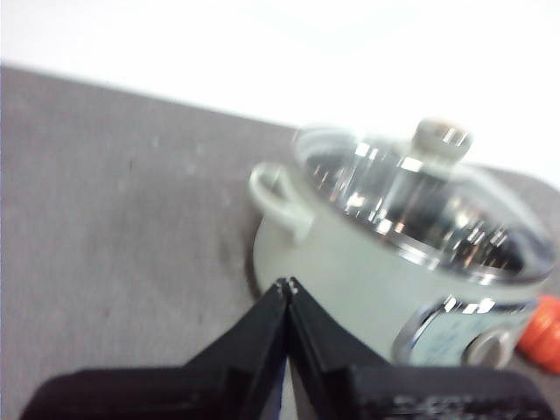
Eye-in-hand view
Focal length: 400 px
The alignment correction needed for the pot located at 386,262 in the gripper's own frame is 6.5 centimeters right and 5.1 centimeters down.
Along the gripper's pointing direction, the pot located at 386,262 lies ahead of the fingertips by 11.7 centimeters.
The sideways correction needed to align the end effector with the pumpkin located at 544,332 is 26.2 centimeters right.
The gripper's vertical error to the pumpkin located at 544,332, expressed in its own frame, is 18.6 centimeters down.
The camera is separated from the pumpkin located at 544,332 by 40.4 centimeters.
